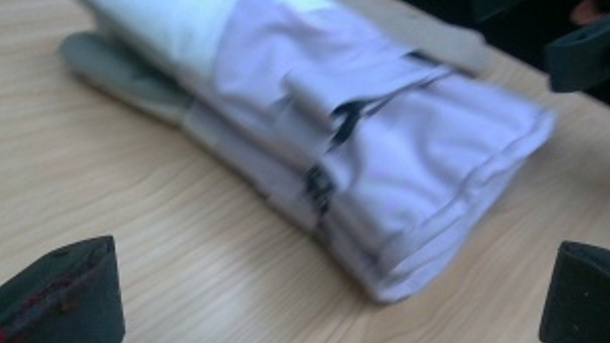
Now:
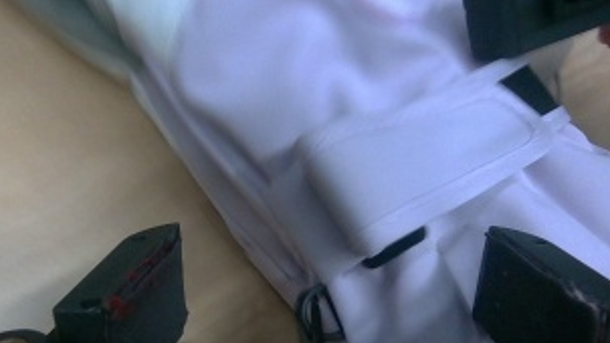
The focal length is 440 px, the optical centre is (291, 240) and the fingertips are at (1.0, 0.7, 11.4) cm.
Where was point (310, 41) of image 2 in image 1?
[282, 51]
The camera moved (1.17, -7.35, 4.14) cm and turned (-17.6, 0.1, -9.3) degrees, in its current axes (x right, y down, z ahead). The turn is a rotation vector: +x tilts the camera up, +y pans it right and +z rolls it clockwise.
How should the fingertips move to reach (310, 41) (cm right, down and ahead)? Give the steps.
Match in image 1: (282, 51)
Lens distortion: small
With the camera's turn undone = (282, 51) rotated by (17.6, -0.1, 9.3) degrees = (329, -138)
Disparity in y = -138 - 41 = -179 px
Pixels from centre = -138 - 240 = -378 px
Depth = (focal length * move down - pixels from centre * move ahead) / disparity = (440 * (-7.35) - (-378) * 4.14) / (-179) = (-3234 - (-1564.92)) / (-179) = -1669.08 / (-179) = 9.3 cm
Right of the camera = (x - centre x) * depth / focal length = (310 - 291) * 9.3 / 440 = 0.4 cm
Down from the camera = (y - centre y) * depth / focal length = (41 - 240) * 9.3 / 440 = -4.2 cm
From the fingertips = (right, down, depth) - fingertips = (0.4, -4.2, 9.3) - (1.0, 0.7, 11.4) = (-0.6, -4.9, -2.1) cm
If I closed now, would that point be between the fingertips? no
